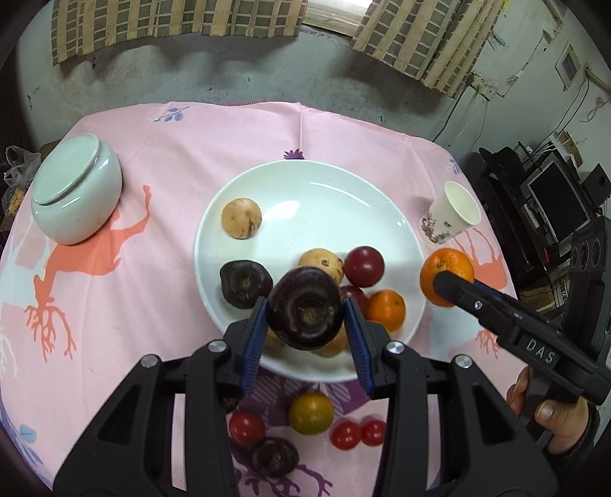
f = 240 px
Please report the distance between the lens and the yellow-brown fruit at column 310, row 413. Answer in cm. 15.5
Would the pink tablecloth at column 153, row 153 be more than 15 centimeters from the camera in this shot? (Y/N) Y
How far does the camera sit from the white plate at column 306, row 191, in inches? 11.5
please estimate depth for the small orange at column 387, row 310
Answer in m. 0.208
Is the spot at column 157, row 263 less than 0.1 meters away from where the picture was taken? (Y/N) N
